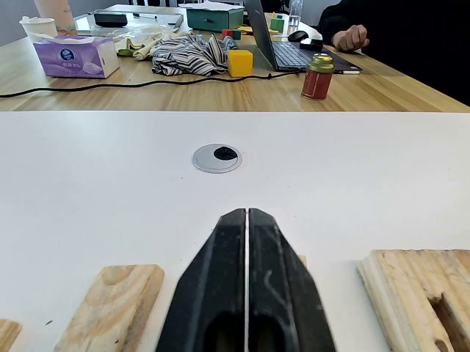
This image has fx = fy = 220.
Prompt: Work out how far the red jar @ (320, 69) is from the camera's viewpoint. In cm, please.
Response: 43.0 cm

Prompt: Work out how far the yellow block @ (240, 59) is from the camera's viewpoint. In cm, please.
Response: 52.4 cm

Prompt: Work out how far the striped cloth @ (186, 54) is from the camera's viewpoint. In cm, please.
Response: 52.8 cm

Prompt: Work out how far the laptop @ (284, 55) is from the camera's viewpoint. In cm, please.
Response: 67.4 cm

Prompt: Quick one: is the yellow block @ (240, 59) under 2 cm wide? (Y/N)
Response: N

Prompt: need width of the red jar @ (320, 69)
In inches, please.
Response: 2.0 in

